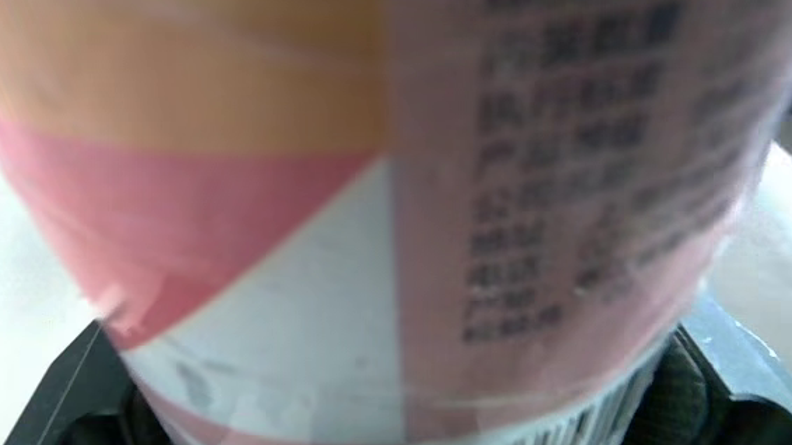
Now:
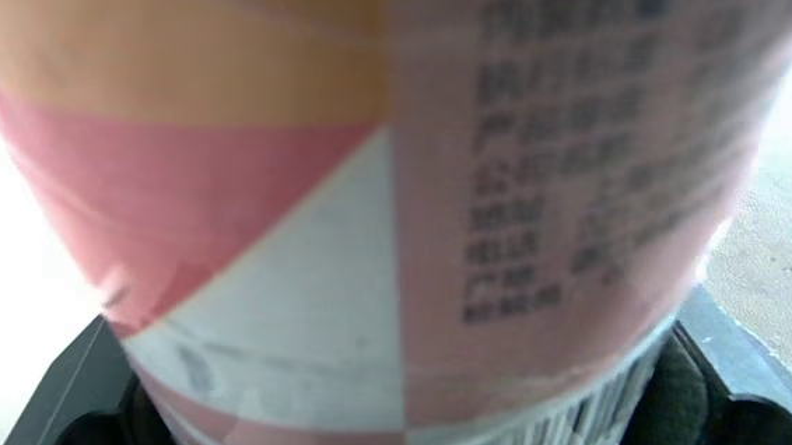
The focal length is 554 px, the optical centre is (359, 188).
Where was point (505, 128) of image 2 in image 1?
moved
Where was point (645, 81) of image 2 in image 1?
moved
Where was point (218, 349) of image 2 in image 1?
moved
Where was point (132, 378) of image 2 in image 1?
on the gripper
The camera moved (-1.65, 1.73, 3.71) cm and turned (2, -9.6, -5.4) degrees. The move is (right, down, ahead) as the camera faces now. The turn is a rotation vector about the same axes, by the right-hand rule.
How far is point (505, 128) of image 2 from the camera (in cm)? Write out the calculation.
In image 1: it moved, so can't triangulate
Estimated depth ≈ 4.7 cm
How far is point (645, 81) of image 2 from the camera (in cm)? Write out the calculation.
In image 1: it moved, so can't triangulate
Estimated depth ≈ 5.0 cm
